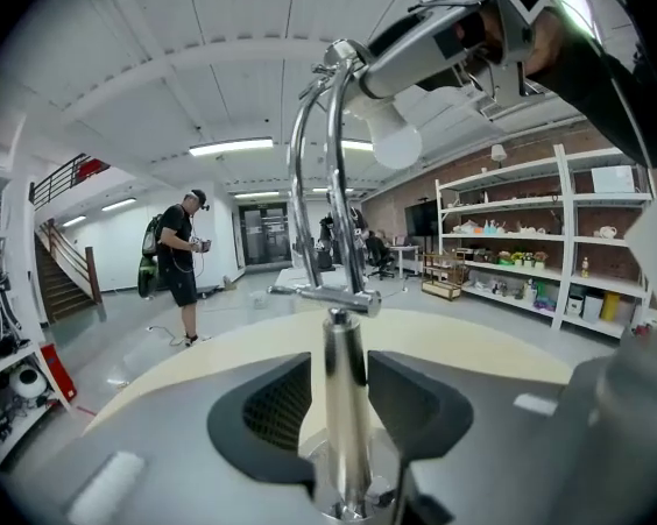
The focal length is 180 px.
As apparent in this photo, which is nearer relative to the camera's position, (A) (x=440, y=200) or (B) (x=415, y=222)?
(A) (x=440, y=200)

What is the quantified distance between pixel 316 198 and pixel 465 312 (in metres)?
4.383

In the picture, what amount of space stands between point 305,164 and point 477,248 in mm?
4138

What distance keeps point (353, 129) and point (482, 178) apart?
2.251 metres

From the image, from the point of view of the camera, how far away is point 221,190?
14.657 feet

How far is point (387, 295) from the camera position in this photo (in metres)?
3.036

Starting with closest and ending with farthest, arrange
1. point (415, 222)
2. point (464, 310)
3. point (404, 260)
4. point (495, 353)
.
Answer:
1. point (495, 353)
2. point (464, 310)
3. point (415, 222)
4. point (404, 260)

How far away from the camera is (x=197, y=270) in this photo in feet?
12.709

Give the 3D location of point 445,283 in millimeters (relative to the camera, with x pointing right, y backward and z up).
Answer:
(2072, -2722, -365)

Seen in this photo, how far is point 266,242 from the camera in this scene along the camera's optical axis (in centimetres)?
533.1

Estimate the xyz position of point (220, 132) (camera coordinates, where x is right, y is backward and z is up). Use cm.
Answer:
(-173.1, -220.3, 207.5)

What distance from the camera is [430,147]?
9.947ft

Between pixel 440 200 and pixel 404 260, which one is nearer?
pixel 440 200

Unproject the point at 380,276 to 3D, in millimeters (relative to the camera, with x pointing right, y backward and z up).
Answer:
(1321, -4344, -355)

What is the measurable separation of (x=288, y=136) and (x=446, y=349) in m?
3.570

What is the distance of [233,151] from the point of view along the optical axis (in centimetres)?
289.7

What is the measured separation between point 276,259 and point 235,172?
2710mm

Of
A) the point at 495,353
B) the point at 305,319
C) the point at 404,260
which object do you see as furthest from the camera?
the point at 404,260

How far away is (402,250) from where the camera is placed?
4366 mm

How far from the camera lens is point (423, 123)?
2.272 meters

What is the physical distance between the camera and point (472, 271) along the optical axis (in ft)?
8.477

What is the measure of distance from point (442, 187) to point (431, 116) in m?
1.228
